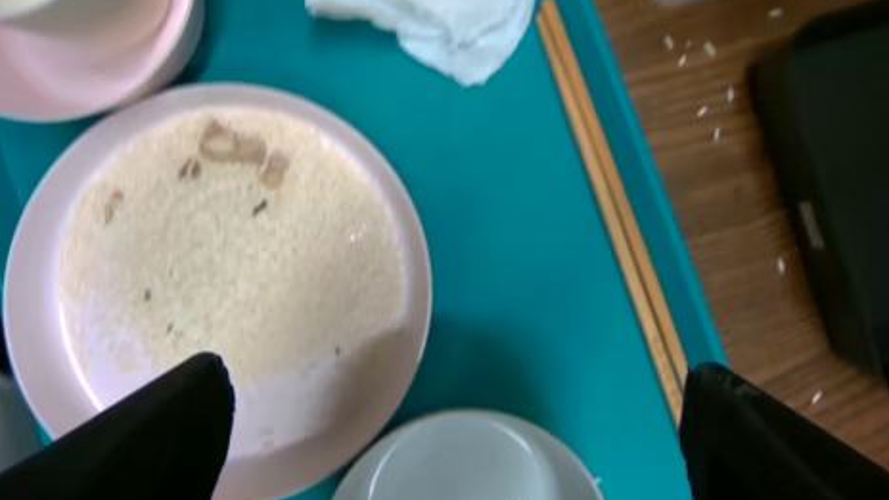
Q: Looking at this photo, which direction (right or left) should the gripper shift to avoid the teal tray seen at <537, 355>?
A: left
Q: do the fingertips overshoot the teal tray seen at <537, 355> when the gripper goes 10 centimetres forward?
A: nope
